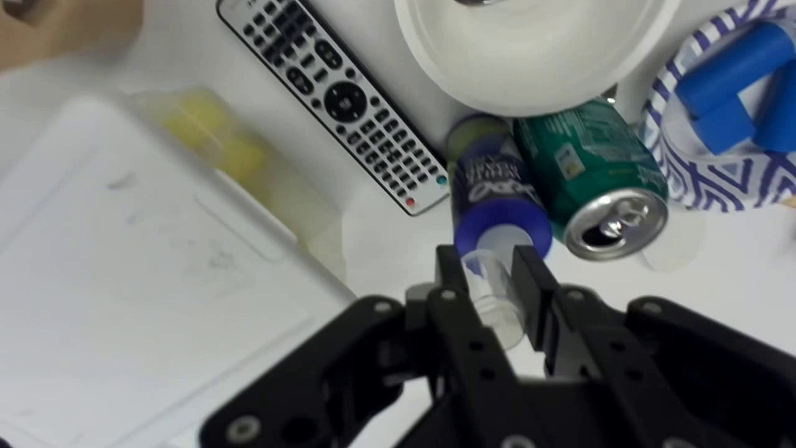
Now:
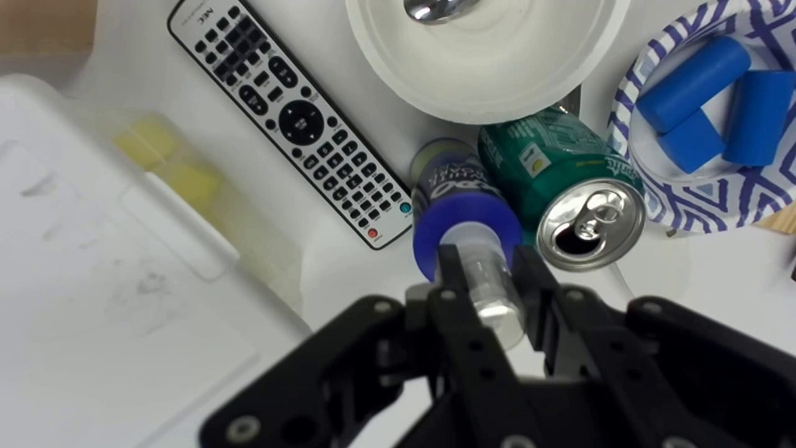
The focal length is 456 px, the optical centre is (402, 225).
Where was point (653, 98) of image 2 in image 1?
[690, 85]
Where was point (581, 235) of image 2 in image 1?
[606, 232]
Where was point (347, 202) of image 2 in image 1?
[387, 174]
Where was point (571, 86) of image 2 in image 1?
[611, 82]
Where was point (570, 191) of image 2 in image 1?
[600, 197]
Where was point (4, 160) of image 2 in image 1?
[92, 158]
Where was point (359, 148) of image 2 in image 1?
[400, 126]
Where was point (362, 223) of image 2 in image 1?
[400, 193]
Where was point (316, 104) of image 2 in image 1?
[359, 85]
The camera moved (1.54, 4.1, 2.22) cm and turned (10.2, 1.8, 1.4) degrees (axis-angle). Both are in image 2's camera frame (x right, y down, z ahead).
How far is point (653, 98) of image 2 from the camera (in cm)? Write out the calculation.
Match in image 1: (690, 85)
Lens distortion: small
Corrected for the turn = (690, 85) rotated by (-10.2, -1.8, -1.4) degrees = (658, 165)
Shift in y = 165 - 98 = 67 px
Pixels from centre = 165 - 225 = -60 px
Depth = (focal length × move down - pixels from centre × move ahead) / shift = (456 × 4.1 - (-60) × 2.22) / 67 = (1869.6 - (-133.2)) / 67 = 2002.8 / 67 = 29.9 cm
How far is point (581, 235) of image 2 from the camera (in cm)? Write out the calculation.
Match in image 1: (606, 232)
Lens distortion: small
Corrected for the turn = (606, 232) rotated by (-10.2, -1.8, -1.4) degrees = (594, 309)
Shift in y = 309 - 235 = 74 px
Pixels from centre = 309 - 225 = 84 px
Depth = (focal length × move down - pixels from centre × move ahead) / shift = (456 × 4.1 - 84 × 2.22) / 74 = (1869.6 - 186.48) / 74 = 1683.12 / 74 = 22.7 cm
